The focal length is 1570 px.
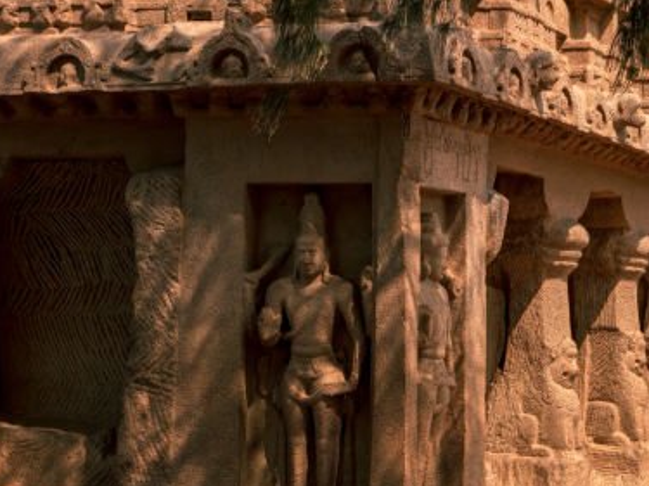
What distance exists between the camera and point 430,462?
8.04 m

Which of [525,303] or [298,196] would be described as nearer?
[298,196]

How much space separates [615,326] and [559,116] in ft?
10.1

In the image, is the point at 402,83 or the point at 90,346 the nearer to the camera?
the point at 402,83

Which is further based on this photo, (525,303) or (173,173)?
(525,303)

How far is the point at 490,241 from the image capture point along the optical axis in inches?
340

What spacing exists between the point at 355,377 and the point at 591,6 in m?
4.23

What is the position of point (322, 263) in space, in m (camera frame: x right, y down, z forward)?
(-0.01, 0.10, 7.92)

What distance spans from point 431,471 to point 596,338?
12.8 ft

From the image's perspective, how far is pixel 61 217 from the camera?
940cm

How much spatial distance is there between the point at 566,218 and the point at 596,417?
2.32 meters

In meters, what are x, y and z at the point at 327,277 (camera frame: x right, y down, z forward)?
(0.02, 0.17, 7.93)

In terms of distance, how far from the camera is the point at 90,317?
934cm

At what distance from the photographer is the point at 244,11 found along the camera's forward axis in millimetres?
8221

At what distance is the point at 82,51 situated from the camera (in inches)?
323

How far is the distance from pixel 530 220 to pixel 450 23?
2814mm

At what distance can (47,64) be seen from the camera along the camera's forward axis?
829 centimetres

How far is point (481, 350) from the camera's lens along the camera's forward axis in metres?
8.48

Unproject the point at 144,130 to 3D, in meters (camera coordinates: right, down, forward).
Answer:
(-0.94, -0.59, 8.41)

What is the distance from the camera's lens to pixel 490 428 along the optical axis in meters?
10.5

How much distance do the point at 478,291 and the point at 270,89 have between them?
161 cm
